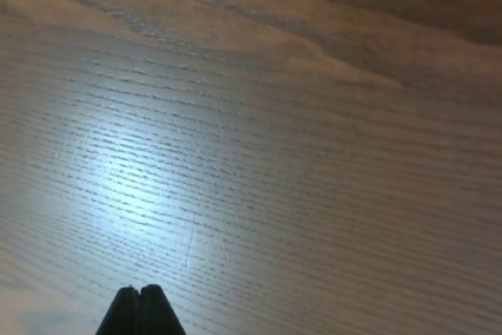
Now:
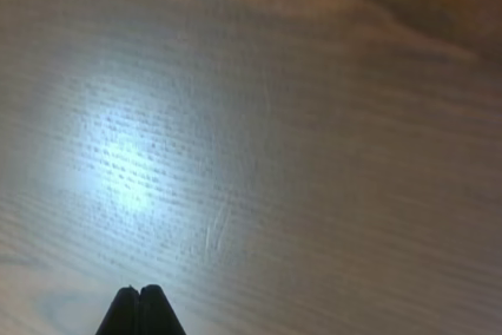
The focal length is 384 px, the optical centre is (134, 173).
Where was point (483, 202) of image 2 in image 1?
[424, 216]
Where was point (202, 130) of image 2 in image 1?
[163, 155]
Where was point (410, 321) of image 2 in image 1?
[372, 332]
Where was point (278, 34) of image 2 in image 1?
[224, 67]
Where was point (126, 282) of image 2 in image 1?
[106, 301]
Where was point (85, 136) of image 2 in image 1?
[59, 163]
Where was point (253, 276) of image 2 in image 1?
[223, 292]
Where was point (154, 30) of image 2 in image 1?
[114, 66]
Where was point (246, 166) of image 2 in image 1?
[207, 188]
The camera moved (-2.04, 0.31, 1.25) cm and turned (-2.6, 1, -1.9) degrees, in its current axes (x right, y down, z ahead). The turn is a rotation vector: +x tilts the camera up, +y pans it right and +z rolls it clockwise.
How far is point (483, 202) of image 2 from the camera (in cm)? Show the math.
Match in image 1: (424, 216)
Lens distortion: too large to triangulate
Estimated depth ≈ 15.3 cm
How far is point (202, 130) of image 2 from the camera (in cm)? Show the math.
Match in image 1: (163, 155)
Lens distortion: small
With the camera's turn undone = (163, 155) rotated by (2.6, -1, 1.9) degrees = (157, 138)
Parallax in x = 157 - 202 = -45 px
Pixels from centre = 157 - 134 = 23 px
Depth = (focal length × move right - pixels from centre × move ahead) / parallax = (384 × (-2.04) - 23 × 1.25) / (-45) = (-783.36 - 28.75) / (-45) = -812.11 / (-45) = 18.0 cm
